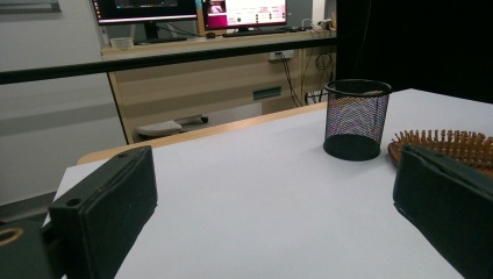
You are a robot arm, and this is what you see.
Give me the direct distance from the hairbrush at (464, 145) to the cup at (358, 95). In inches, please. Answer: Roughly 5.8 inches
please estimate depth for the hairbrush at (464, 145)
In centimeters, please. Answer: Roughly 31.7 centimeters
